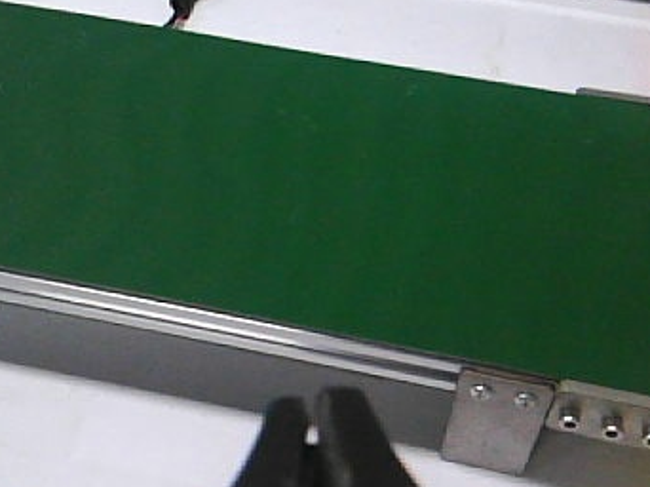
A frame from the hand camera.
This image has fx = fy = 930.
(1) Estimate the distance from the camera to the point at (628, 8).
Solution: 56.9 cm
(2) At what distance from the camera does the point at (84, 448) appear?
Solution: 38.4 cm
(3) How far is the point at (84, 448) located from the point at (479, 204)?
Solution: 18.8 cm
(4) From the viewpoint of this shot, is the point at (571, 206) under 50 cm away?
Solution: yes
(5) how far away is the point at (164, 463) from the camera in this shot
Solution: 38.1 cm
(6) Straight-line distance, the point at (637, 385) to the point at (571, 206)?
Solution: 8.1 cm
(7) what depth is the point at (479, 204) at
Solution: 37.8 cm
